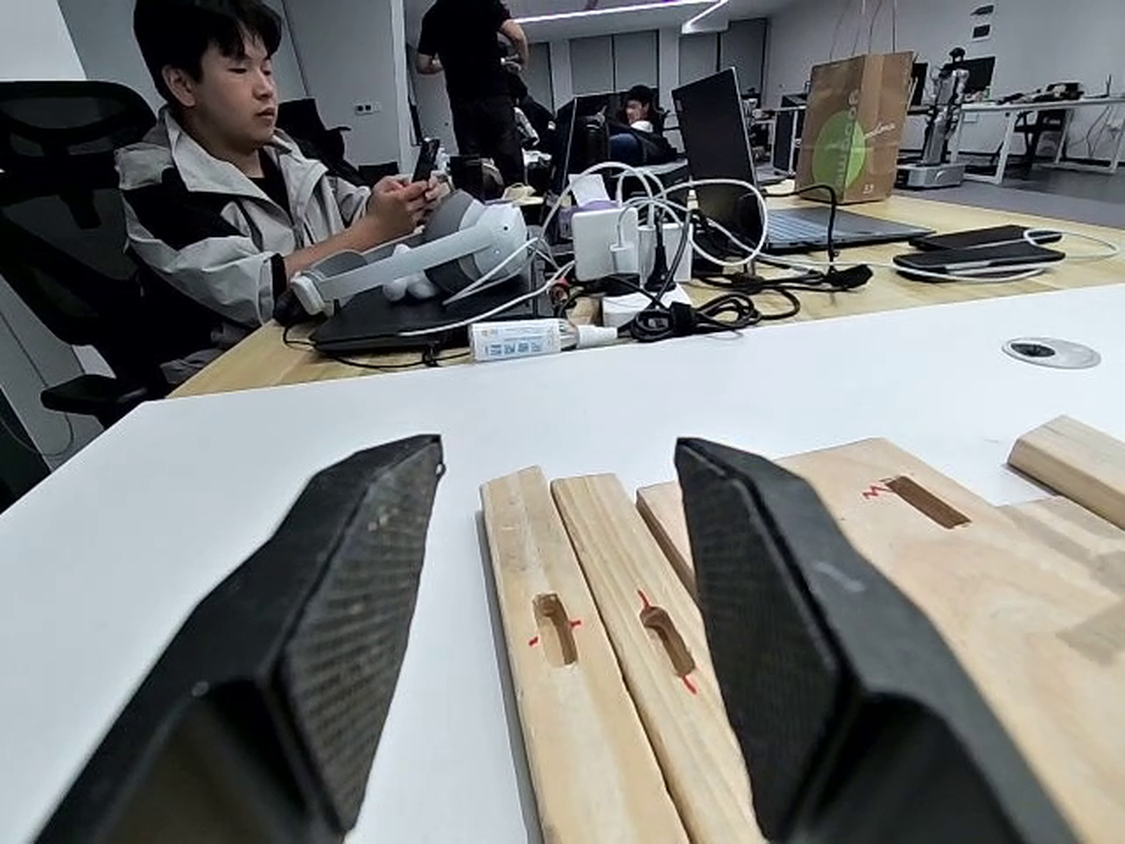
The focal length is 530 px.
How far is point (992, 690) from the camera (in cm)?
15.5
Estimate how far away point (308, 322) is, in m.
0.687
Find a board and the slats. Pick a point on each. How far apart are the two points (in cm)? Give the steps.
Board: pixel (914, 563), depth ≈ 20.0 cm
Slats: pixel (598, 653), depth ≈ 18.2 cm
Difference across the image ≈ 12.3 cm
Depth difference = 20.0 - 18.2 = 1.8 cm
Distance = √(difference across the image² + depth difference²) = √(12.3² + 1.8²) = 12.4 cm
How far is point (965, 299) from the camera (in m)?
0.542
